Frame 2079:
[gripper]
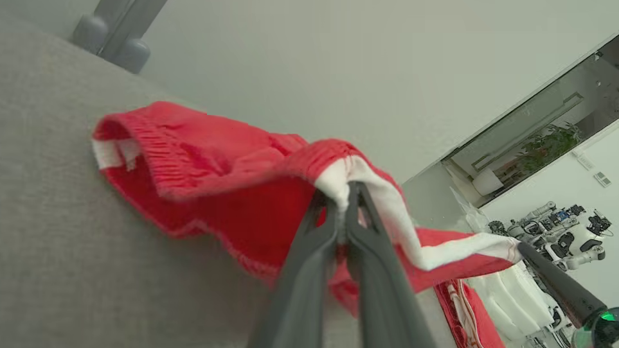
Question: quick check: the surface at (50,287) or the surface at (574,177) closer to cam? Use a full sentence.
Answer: Of the surface at (50,287) and the surface at (574,177), the camera is closer to the surface at (50,287).

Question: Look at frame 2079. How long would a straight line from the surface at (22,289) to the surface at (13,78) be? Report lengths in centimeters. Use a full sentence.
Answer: Taking depth into account, the surface at (22,289) and the surface at (13,78) are 13.2 centimeters apart.

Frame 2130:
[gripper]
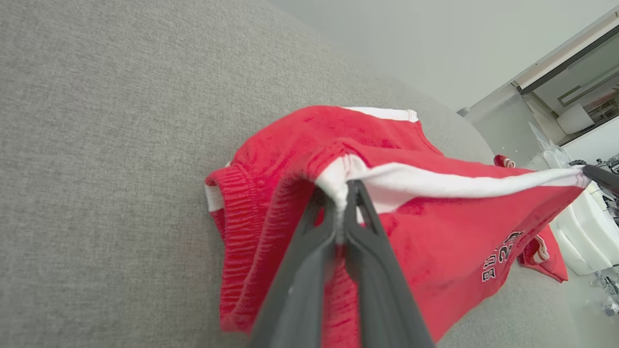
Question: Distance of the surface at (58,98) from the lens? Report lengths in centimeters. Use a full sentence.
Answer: The distance from the camera to the surface at (58,98) comes out to 16.1 centimeters.

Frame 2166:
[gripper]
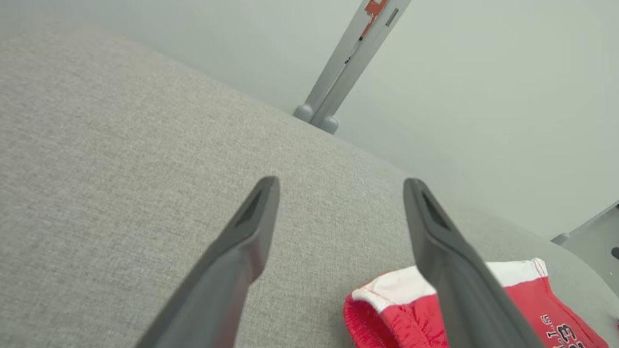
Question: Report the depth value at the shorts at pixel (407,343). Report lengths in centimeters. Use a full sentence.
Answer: The depth of the shorts at pixel (407,343) is 16.0 centimeters.

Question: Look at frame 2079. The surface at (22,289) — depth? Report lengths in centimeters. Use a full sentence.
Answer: The surface at (22,289) is at a depth of 13.0 centimeters.

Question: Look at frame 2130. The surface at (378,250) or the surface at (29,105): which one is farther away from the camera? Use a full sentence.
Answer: Seen from the camera, of the surface at (378,250) and the surface at (29,105) the further one is the surface at (29,105).

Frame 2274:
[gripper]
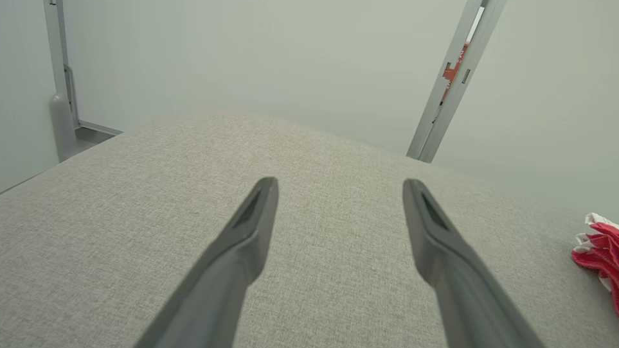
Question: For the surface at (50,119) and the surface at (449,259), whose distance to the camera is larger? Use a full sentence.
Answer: From the camera's viewpoint, the farther of the surface at (50,119) and the surface at (449,259) is the surface at (50,119).

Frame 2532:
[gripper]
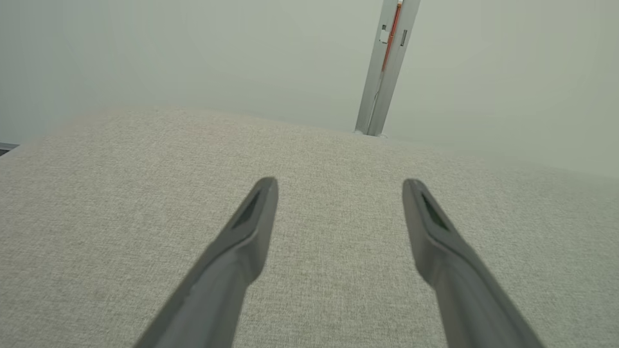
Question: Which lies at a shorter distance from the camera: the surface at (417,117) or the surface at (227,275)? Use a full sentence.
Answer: Of the two, the surface at (417,117) and the surface at (227,275), the one nearest the camera is the surface at (227,275).

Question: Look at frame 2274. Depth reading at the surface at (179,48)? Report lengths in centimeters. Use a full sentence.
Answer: Along the camera's viewing axis, the surface at (179,48) is 82.0 centimeters out.

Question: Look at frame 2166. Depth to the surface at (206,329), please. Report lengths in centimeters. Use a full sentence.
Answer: The camera is separated from the surface at (206,329) by 6.3 centimeters.

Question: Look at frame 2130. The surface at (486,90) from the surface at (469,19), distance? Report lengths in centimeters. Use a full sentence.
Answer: The direct distance between the surface at (486,90) and the surface at (469,19) works out to 35.6 centimeters.

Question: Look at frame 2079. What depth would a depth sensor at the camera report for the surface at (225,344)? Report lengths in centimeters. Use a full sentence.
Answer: The surface at (225,344) lies at roughly 17.7 centimeters from the camera.

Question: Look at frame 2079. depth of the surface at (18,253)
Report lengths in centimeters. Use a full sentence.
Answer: Looking through the camera, the surface at (18,253) is about 13.7 centimeters away.

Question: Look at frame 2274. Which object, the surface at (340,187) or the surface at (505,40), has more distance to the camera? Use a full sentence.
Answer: As for the surface at (340,187) and the surface at (505,40), the farther away is the surface at (505,40).

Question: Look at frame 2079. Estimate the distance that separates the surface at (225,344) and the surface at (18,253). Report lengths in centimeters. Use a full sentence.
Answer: The 3D distance between the surface at (225,344) and the surface at (18,253) comes to 10.6 centimeters.

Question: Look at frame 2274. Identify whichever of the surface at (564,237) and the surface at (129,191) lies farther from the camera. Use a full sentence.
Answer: Of the surface at (564,237) and the surface at (129,191), the one with the larger depth is the surface at (564,237).

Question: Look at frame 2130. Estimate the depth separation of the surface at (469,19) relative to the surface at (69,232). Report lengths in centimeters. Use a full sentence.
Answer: The camera's distance to the surface at (469,19) is greater than its distance to the surface at (69,232) by 65.6 centimeters.

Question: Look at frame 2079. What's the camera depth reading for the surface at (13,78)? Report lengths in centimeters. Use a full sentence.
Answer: Along the camera's viewing axis, the surface at (13,78) is 18.8 centimeters out.

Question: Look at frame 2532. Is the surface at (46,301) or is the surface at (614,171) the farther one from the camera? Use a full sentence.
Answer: Between the surface at (46,301) and the surface at (614,171), the more distant from the lens is the surface at (614,171).

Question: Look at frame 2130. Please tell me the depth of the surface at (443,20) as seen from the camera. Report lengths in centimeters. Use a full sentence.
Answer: The surface at (443,20) appears at a camera distance of 78.6 centimeters.

